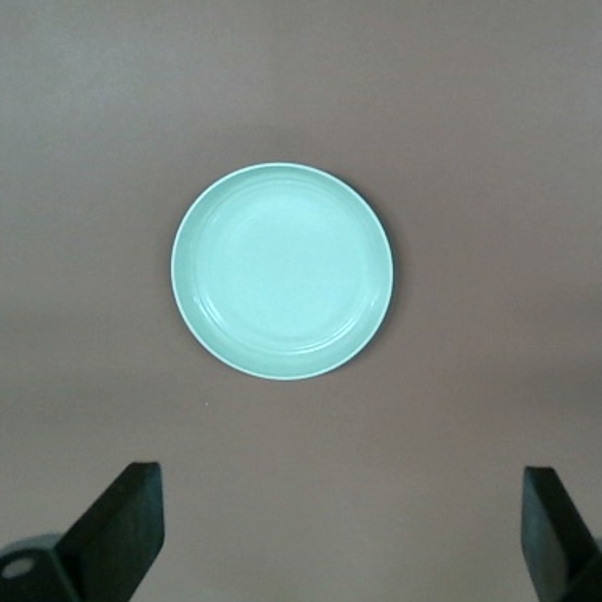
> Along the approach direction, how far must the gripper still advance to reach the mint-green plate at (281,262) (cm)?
Estimated 40.9 cm.
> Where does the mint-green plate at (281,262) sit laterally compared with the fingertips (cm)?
8.5 cm to the left, approximately.
